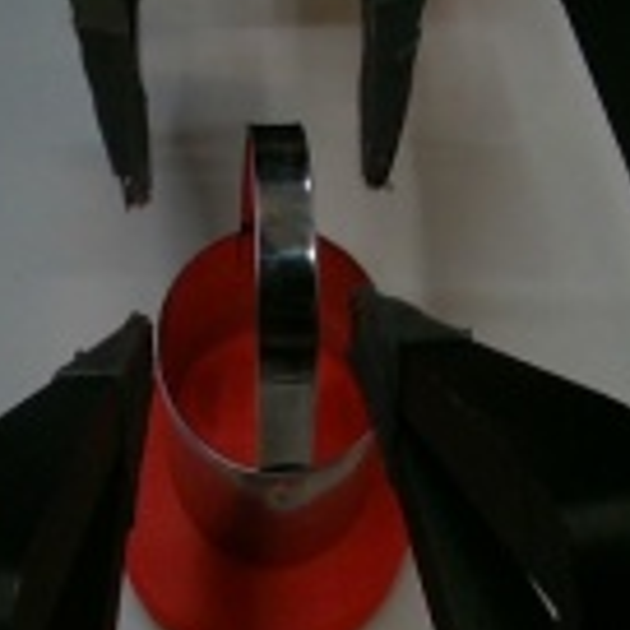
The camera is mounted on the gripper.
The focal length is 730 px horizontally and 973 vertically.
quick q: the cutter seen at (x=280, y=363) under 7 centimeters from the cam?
No.

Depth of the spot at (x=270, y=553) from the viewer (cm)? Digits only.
17.2

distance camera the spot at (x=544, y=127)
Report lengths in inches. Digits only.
10.8

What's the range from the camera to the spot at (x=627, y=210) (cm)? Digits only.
25.6

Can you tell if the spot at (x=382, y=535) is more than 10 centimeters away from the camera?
Yes.

